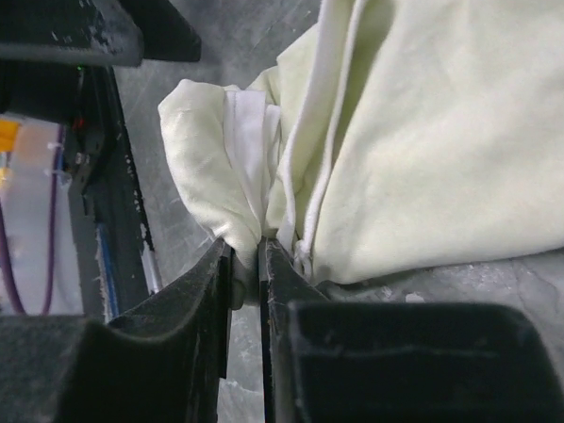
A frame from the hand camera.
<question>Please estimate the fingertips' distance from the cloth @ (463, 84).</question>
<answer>8.6 centimetres</answer>
